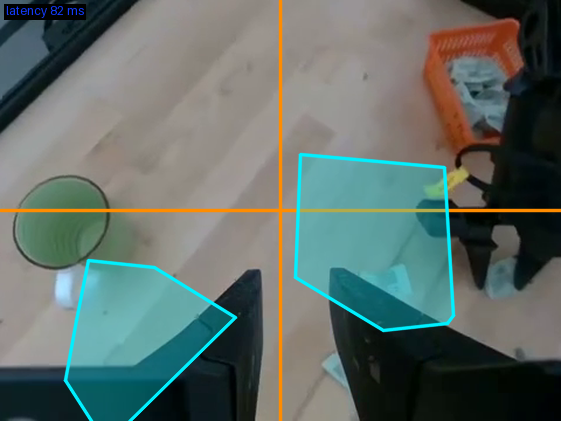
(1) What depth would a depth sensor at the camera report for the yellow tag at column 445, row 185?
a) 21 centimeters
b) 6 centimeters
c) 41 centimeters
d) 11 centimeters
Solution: c
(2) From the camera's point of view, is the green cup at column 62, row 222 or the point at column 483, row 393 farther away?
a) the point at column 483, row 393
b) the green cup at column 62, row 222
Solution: b
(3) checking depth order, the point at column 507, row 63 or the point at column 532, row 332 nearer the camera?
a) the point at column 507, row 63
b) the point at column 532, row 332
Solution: b
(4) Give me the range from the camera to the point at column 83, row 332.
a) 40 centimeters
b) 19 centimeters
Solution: a
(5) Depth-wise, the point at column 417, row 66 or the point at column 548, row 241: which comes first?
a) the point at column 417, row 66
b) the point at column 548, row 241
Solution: b
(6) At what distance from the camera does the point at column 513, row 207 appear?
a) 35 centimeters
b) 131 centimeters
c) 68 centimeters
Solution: a
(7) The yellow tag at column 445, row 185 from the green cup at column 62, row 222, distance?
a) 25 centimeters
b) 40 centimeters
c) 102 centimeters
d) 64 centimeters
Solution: b
